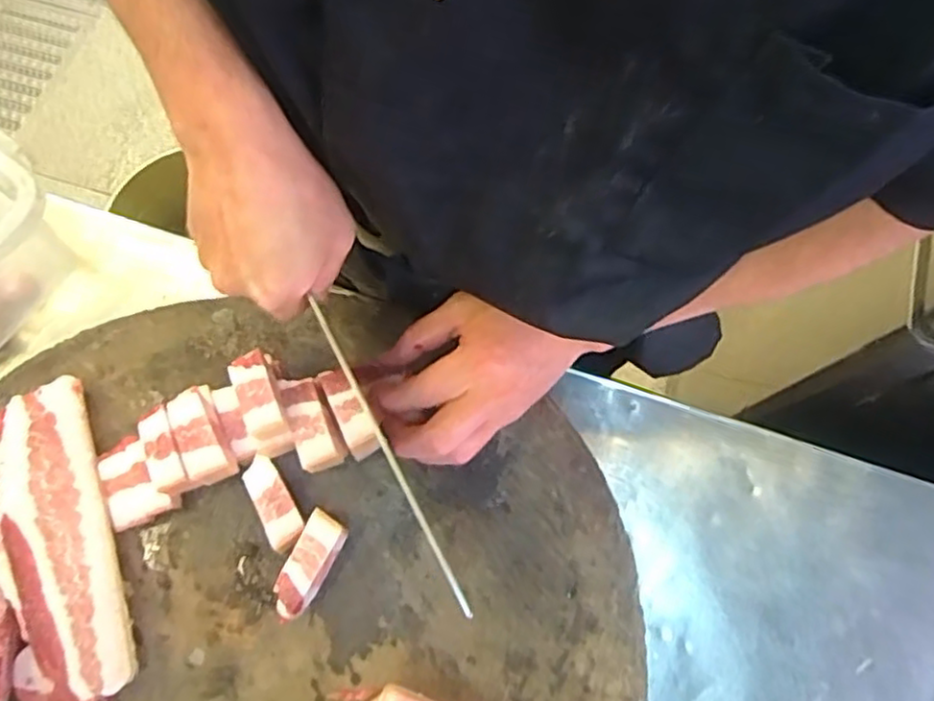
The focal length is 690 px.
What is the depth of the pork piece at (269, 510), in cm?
41.9
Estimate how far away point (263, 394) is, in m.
0.401
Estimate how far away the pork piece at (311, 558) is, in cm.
40.9
